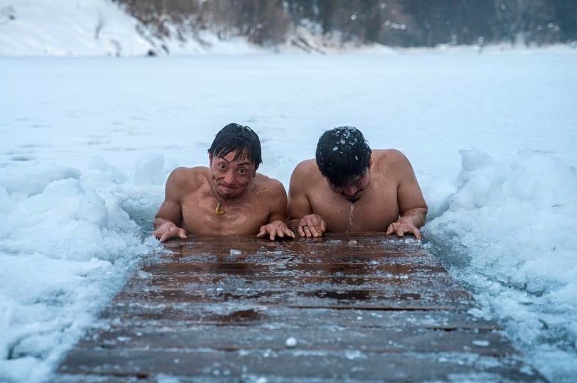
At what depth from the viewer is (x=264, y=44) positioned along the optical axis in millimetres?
39031

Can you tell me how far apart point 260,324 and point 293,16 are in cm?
4384

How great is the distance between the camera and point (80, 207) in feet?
10.2

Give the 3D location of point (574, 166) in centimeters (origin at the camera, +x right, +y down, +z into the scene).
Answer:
(212, -19, 466)

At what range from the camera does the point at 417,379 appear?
150cm

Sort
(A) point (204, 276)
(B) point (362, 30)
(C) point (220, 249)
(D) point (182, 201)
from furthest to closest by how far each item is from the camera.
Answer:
(B) point (362, 30) > (D) point (182, 201) > (C) point (220, 249) > (A) point (204, 276)

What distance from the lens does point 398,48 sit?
4641 cm

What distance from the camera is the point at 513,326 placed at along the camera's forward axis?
204 centimetres

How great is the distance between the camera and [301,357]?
1.61 m

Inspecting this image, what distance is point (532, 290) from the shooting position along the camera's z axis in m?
2.45

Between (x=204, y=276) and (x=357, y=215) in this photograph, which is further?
(x=357, y=215)

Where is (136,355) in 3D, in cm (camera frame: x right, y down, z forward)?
(-39, 42, 162)

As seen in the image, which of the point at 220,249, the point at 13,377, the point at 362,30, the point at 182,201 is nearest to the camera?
the point at 13,377

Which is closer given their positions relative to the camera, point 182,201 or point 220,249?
point 220,249

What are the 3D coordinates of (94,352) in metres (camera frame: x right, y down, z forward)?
(-0.50, 0.42, 1.63)

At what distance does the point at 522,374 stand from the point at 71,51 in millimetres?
26688

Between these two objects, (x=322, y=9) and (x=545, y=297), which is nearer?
(x=545, y=297)

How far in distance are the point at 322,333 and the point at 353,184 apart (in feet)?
3.94

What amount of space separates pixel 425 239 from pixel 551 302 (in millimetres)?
1019

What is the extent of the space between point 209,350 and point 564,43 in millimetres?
46750

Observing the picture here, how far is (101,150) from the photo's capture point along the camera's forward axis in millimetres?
5785

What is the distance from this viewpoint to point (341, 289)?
2.11 meters

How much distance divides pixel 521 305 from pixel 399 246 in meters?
0.62
